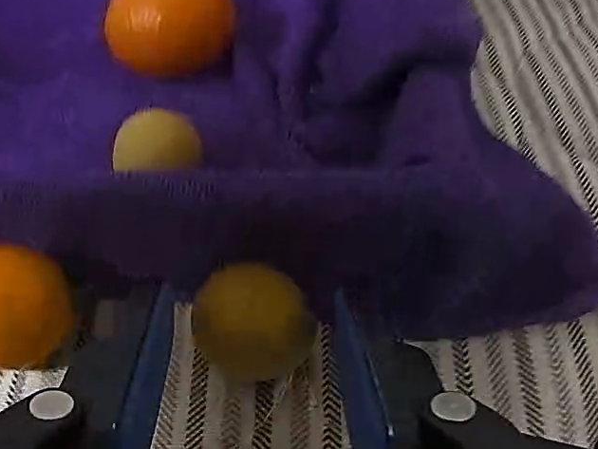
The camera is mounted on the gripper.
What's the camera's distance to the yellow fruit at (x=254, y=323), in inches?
4.5in
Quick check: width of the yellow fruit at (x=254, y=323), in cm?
2.7cm
